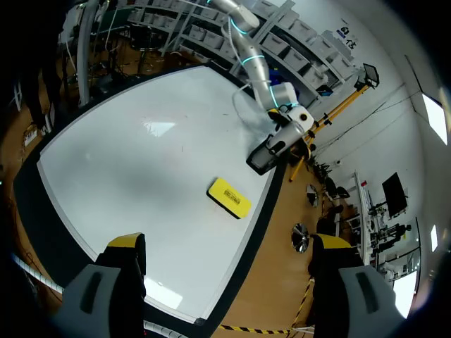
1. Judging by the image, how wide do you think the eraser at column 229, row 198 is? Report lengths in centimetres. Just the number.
5.5
